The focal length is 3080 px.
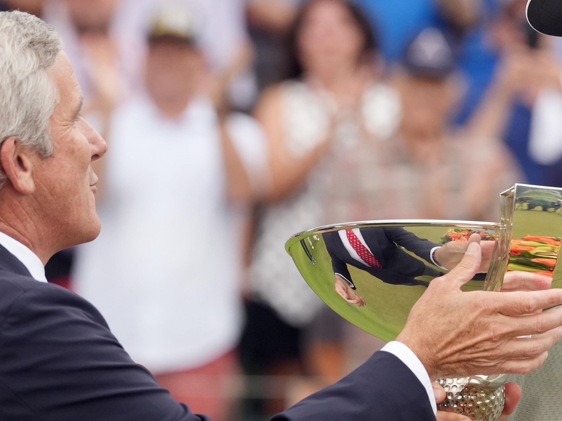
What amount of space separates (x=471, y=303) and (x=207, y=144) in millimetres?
8008

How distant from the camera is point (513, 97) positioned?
43.6 feet

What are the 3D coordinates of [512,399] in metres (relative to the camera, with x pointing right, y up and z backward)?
(0.38, -0.31, -5.05)

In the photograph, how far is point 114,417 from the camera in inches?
172

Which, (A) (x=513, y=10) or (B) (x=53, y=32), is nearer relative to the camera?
(B) (x=53, y=32)

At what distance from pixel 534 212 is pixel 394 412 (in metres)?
0.53

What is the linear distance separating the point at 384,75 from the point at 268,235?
1.06 meters

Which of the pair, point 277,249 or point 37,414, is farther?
point 277,249

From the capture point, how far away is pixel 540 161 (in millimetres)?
12973

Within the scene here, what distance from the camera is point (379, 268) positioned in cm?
456

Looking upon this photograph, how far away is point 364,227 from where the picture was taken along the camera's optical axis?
4.41 meters

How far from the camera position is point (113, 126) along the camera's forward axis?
12341 mm

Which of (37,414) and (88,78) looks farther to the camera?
(88,78)

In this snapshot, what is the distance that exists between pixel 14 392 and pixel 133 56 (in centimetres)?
941

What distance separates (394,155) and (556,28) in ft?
22.2

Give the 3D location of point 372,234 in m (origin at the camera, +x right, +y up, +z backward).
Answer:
(0.13, -0.03, -4.42)

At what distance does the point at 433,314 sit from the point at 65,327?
55 centimetres

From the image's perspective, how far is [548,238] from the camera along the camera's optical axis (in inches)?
166

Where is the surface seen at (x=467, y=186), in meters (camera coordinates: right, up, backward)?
(0.74, 0.10, -12.18)

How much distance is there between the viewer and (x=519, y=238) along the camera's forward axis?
422 cm

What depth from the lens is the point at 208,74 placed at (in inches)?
529
